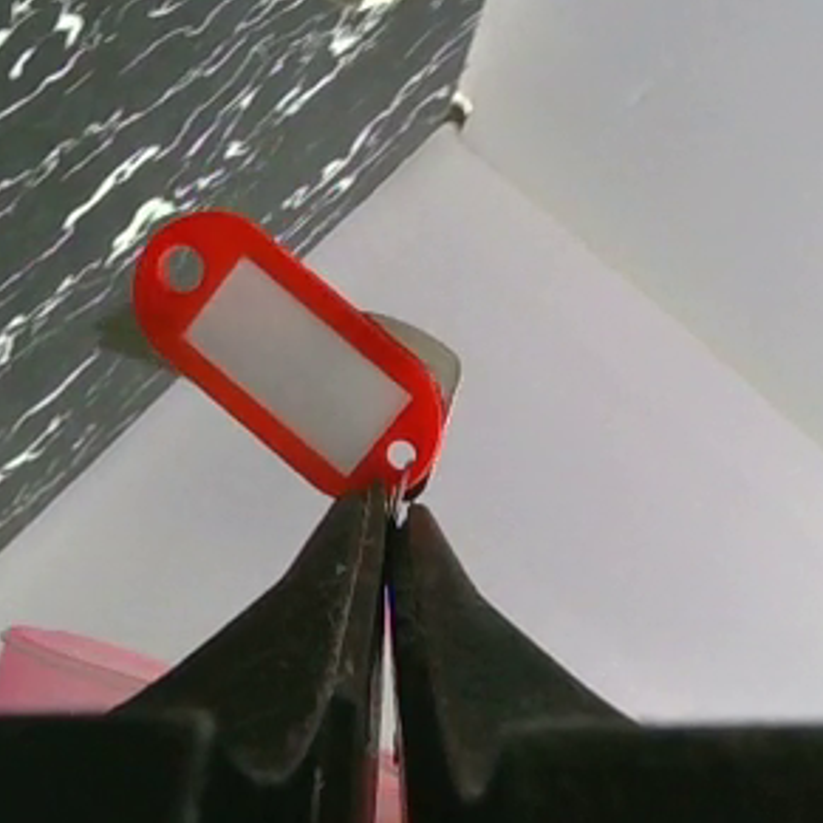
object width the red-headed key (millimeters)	22
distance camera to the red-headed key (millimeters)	148
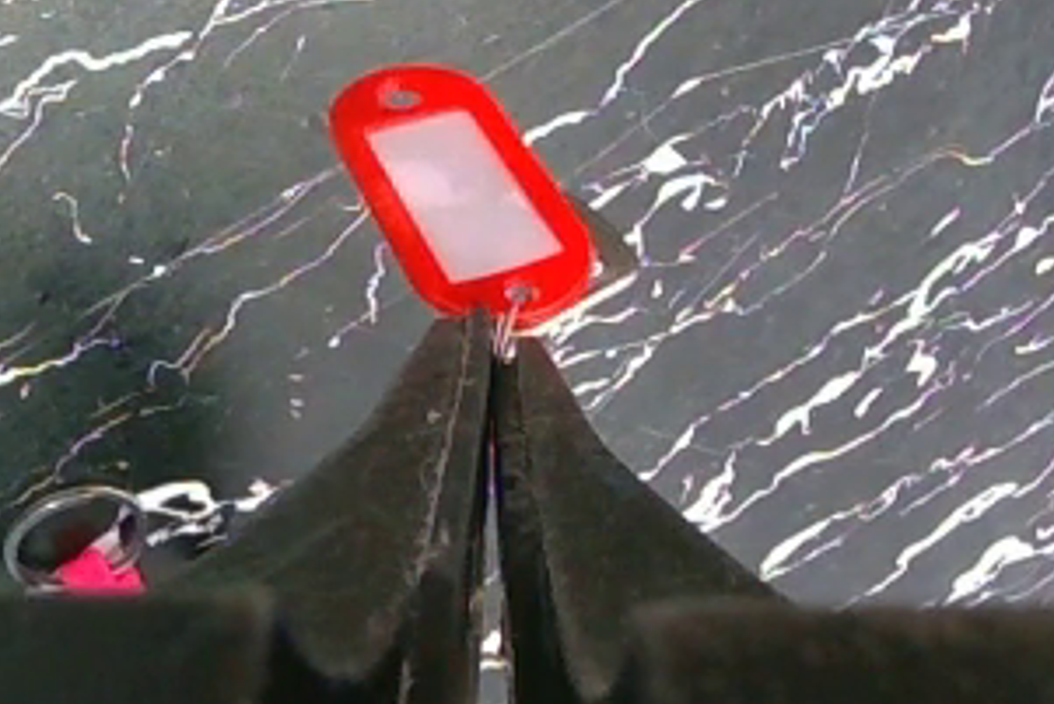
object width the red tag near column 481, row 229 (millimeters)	20
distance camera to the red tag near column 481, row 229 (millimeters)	153
